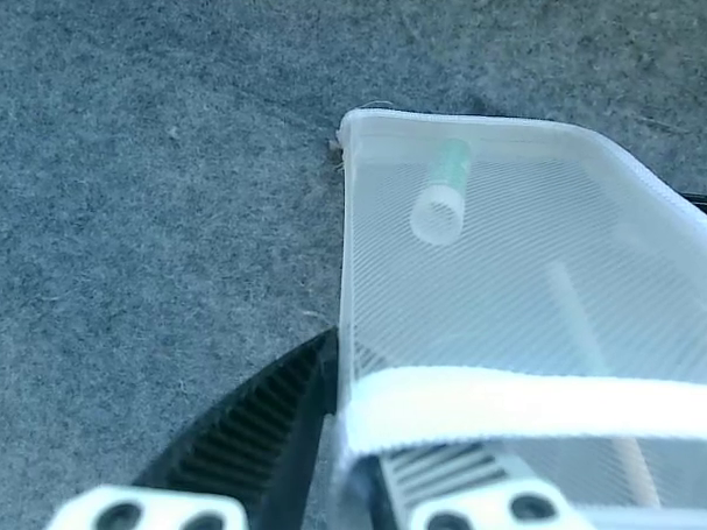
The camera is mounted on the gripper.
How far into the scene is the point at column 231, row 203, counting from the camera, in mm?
Approximately 273 millimeters.

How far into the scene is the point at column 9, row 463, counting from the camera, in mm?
Approximately 277 millimeters.

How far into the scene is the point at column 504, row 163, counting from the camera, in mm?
Approximately 265 millimeters.

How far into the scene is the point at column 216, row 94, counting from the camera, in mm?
Approximately 273 millimeters.

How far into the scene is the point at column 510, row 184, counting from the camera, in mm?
Approximately 261 millimeters.

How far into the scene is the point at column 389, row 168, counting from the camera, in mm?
Approximately 267 millimeters.

